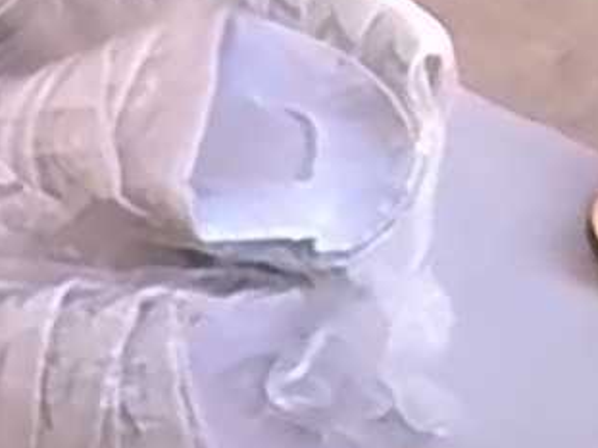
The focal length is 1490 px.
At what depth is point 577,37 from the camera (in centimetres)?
120.8

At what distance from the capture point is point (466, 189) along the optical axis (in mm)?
1122

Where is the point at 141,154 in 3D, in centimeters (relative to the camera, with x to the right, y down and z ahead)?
(-9.4, -4.2, 89.1)

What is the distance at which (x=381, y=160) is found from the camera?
3.038 feet

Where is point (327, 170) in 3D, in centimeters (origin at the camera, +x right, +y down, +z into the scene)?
(1.7, -3.3, 93.4)

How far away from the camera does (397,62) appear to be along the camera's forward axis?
94.8 centimetres

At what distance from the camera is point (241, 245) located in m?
0.885

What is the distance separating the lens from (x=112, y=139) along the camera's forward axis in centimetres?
89.8

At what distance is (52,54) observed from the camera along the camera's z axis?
3.250 feet

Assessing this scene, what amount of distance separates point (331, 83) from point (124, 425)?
0.265 meters

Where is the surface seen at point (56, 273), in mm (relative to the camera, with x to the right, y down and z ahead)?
(-140, 29, 856)

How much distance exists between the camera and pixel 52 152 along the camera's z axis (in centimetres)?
89.5

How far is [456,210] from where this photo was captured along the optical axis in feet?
3.652
